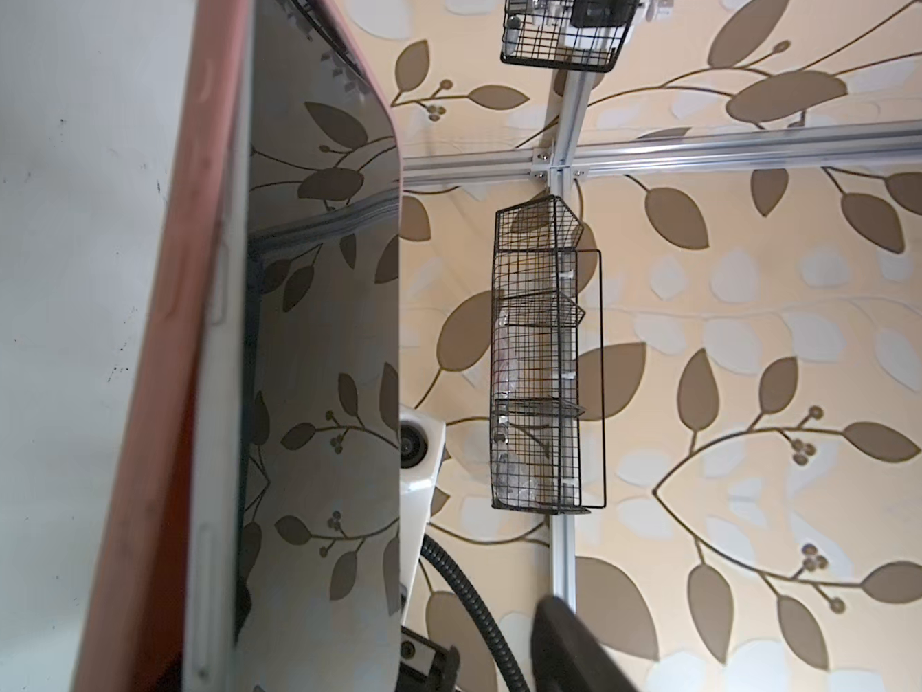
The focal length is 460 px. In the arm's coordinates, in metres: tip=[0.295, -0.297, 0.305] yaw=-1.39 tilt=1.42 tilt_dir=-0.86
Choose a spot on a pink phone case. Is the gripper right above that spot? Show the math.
Pink phone case: pixel (194, 307)
Going straight down, the gripper lands: left of the picture
Error right in the picture ≈ -0.043 m, after correcting for the viewing angle (in raw pixels, the point is right of the landing spot)
Error up in the picture ≈ 0.056 m
Picture right, in the arm's axes = (cos(yaw), sin(yaw)) = (cos(-1.39), sin(-1.39)) = (0.180, -0.984)
Picture up, in the arm's axes = (-sin(yaw), cos(yaw)) = (0.984, 0.180)
Move = error right × picture right + error up × picture up = -0.043 × (0.180, -0.984) + 0.056 × (0.984, 0.180) = (0.047, 0.052) m
Target = tip + move = (0.295, -0.297) + (0.047, 0.052) = (0.342, -0.245) m
Distance to move = √(0.047² + 0.052²) = 0.070 m
Lined up (within 0.02 m)? 0.070 ≥ 0.02, so no
